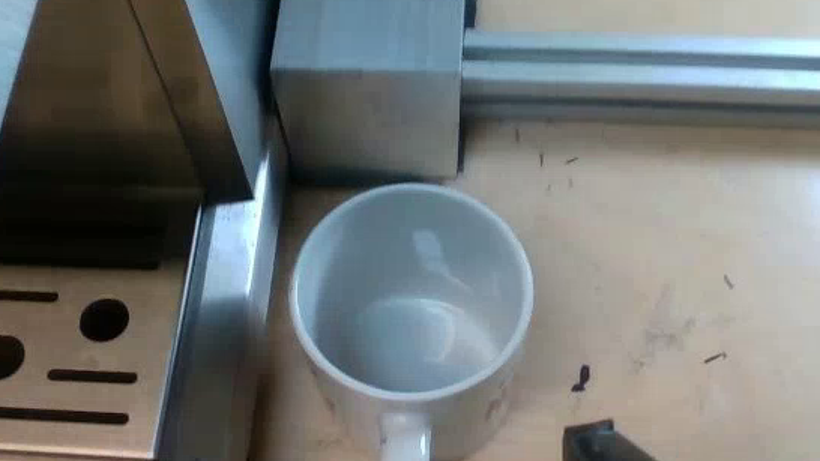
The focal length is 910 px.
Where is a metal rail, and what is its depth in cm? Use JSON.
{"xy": [639, 72], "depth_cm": 42.2}
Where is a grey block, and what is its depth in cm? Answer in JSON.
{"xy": [370, 50], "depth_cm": 37.6}
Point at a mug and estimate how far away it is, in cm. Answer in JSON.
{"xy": [410, 320], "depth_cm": 40.3}
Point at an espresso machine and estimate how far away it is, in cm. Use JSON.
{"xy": [129, 95], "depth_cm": 32.4}
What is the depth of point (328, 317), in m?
0.361
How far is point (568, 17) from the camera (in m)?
0.478
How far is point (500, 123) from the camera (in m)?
0.453
